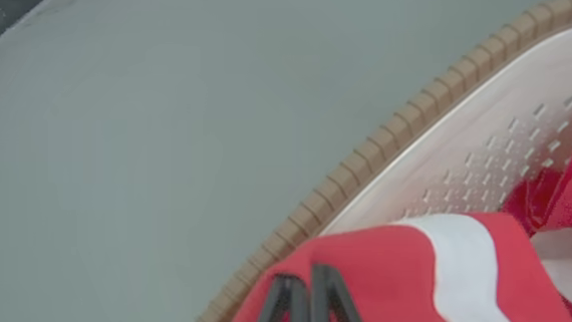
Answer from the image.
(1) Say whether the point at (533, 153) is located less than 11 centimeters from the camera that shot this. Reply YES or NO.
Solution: NO.
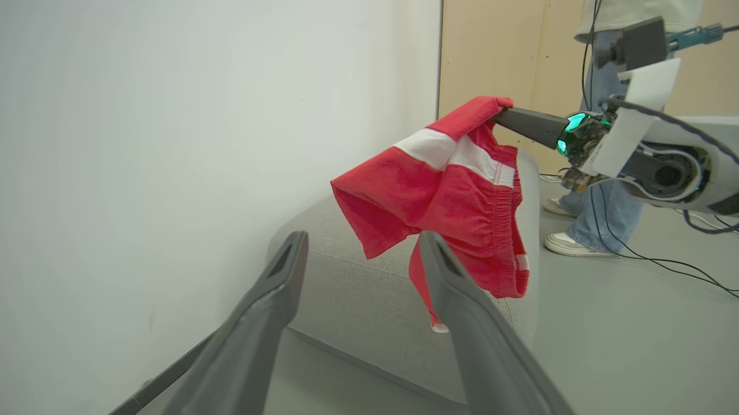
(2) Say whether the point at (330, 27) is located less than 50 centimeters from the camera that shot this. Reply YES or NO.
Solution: NO.
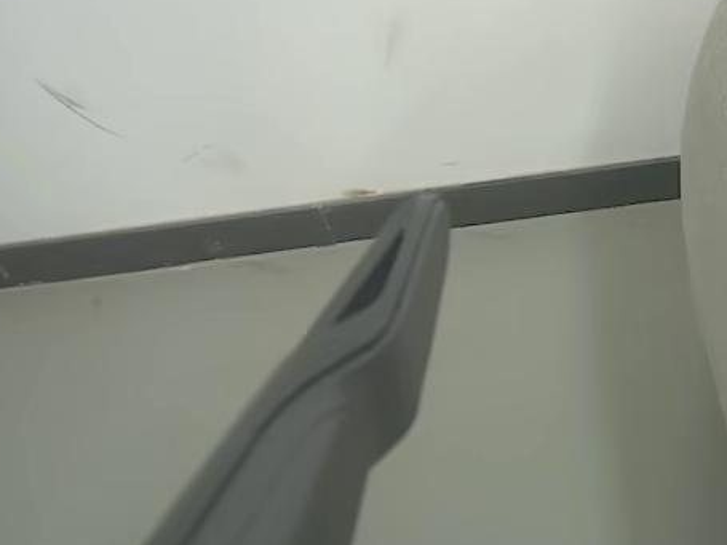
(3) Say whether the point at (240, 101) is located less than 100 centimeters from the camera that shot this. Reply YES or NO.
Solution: YES.
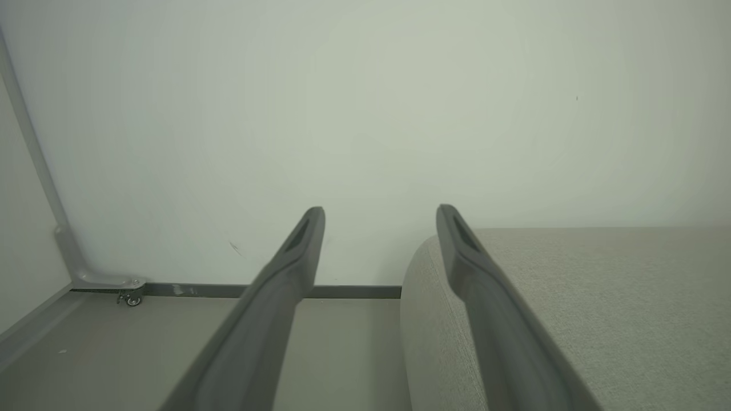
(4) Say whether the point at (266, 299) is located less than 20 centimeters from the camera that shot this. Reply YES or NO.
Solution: YES.
